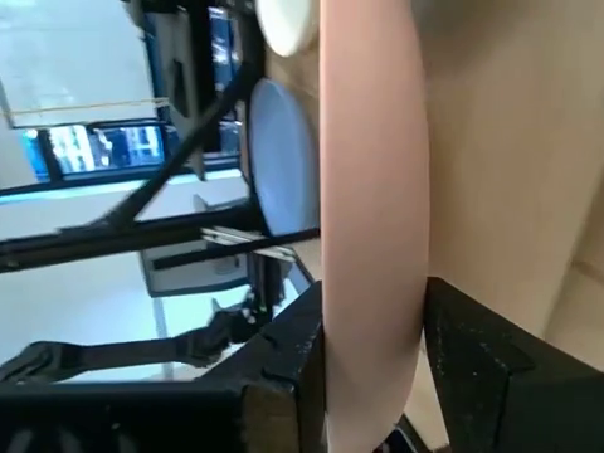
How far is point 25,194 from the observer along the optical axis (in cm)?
328.2

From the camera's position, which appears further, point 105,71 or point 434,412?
point 105,71

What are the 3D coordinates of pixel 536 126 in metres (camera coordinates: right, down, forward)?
(0.083, -0.035, 0.136)

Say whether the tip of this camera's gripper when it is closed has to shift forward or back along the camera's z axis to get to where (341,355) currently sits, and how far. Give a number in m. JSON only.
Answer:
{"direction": "back", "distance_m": 0.024}

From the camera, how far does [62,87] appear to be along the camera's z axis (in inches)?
112.29

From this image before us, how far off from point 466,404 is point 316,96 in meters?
0.385

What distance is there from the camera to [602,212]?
15.7cm

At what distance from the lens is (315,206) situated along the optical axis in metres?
0.437

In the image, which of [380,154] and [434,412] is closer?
[380,154]

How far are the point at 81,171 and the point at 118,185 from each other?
27.9 centimetres

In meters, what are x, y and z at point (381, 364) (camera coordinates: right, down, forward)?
(0.018, 0.030, 0.088)

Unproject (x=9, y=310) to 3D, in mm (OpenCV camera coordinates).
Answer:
(-1900, 547, 2834)

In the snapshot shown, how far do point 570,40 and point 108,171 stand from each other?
367.4 cm

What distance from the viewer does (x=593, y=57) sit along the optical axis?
0.374 ft

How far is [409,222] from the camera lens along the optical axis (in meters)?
0.081

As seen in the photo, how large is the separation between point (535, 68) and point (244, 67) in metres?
0.491

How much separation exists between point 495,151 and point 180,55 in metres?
0.840

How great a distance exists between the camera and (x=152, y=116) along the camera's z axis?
3182 mm

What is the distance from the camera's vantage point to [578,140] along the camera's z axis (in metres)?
0.122

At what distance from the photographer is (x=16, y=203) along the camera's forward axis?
3.240 metres

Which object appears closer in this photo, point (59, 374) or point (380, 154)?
point (380, 154)

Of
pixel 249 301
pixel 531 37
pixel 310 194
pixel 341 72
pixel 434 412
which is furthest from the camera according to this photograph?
pixel 249 301

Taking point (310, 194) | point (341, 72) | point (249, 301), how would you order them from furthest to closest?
point (249, 301)
point (310, 194)
point (341, 72)

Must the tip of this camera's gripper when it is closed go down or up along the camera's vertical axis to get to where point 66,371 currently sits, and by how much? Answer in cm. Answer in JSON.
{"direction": "down", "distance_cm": 21.1}

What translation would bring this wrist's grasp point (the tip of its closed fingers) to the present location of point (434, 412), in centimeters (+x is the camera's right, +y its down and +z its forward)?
(8.1, 12.4, 19.6)

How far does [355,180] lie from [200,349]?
2.365ft

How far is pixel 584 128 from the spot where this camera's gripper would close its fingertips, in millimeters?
85
